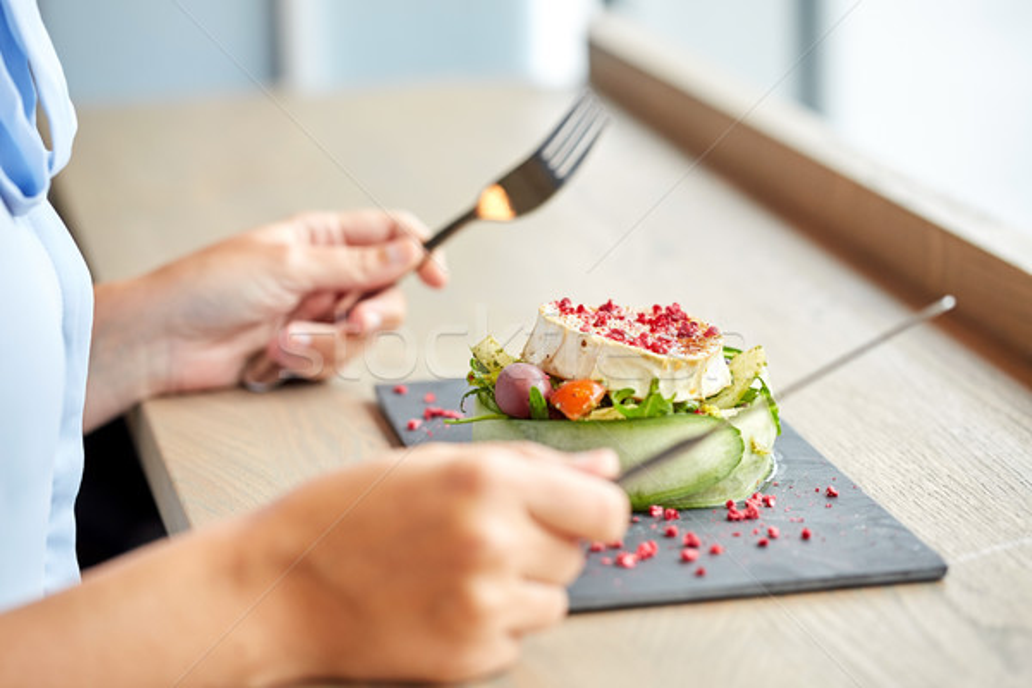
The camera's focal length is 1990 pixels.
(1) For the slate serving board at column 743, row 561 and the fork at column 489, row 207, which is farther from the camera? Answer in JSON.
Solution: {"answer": "fork"}
